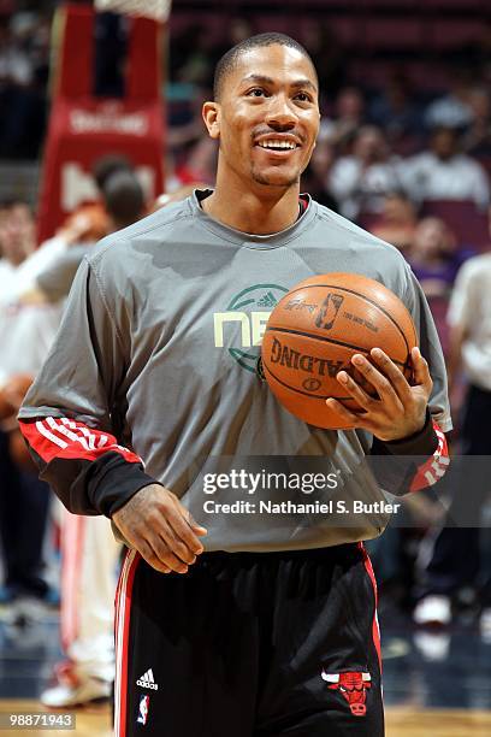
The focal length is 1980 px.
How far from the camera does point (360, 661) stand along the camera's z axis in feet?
12.7

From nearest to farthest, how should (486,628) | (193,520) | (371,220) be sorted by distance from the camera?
(193,520)
(486,628)
(371,220)

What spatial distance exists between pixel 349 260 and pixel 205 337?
0.38 meters

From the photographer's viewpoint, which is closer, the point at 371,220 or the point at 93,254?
the point at 93,254

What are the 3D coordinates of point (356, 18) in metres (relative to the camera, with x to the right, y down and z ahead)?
(1.43, -4.50, 25.52)

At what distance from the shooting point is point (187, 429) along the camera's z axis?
12.8ft

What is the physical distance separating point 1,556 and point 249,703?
7456 millimetres

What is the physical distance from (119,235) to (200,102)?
56.1 ft

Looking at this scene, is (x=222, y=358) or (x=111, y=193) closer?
(x=222, y=358)

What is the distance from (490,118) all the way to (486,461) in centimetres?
1119

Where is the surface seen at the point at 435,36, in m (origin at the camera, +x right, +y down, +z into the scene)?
(2.48, -4.33, 25.87)

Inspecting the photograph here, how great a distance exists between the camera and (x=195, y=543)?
351cm

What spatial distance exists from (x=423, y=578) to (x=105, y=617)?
12.1 ft

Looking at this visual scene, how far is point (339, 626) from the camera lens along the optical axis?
3.88m

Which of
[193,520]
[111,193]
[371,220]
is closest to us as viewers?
[193,520]

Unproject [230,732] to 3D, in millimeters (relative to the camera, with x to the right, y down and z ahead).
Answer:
(-28, 689, 3751)

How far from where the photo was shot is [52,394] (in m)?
3.90

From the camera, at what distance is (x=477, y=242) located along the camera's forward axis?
18134 mm

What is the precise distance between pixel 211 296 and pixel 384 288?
0.36 meters

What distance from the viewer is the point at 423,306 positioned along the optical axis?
13.6ft

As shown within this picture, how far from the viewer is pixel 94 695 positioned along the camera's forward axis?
782 cm

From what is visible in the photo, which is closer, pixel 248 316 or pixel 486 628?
pixel 248 316

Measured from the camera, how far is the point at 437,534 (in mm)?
11217
